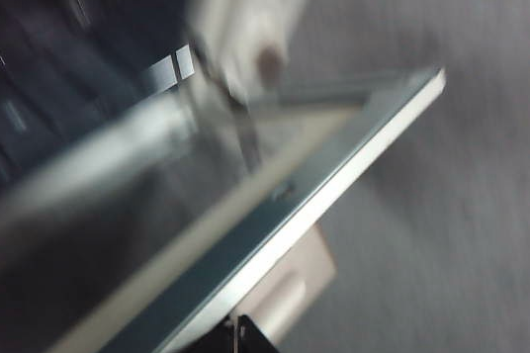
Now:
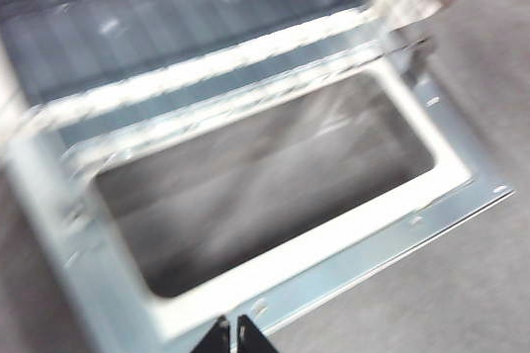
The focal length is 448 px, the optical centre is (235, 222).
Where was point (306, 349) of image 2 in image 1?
out of view
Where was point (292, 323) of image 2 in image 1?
out of view
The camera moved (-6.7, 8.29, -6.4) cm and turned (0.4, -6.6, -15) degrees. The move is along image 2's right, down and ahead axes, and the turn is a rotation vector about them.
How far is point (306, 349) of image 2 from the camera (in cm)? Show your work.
In image 1: out of view, so can't triangulate
Estimated depth: about 29.0 cm
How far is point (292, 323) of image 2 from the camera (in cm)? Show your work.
In image 1: out of view, so can't triangulate
Estimated depth: about 29.4 cm
